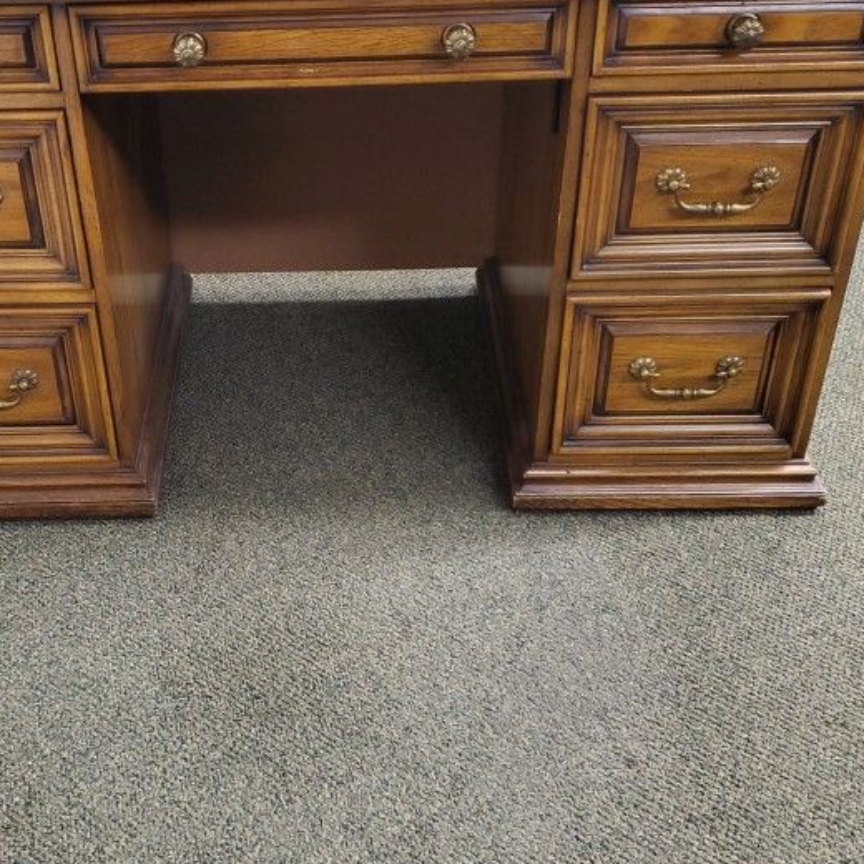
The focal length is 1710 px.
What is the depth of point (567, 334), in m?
1.867
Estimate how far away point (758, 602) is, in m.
1.851
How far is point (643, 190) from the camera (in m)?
1.776
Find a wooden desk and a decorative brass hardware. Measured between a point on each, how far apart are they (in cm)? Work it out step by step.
Wooden desk: pixel (369, 12), depth ≈ 165.9 cm
Decorative brass hardware: pixel (736, 208), depth ≈ 178.4 cm
Offset in the image plane ≈ 42.3 cm
Depth offset = 178.4 - 165.9 = 12.5 cm
Straight-line distance = √(offset in the image plane² + depth offset²) = √(42.3² + 12.5²) = 44.1 cm
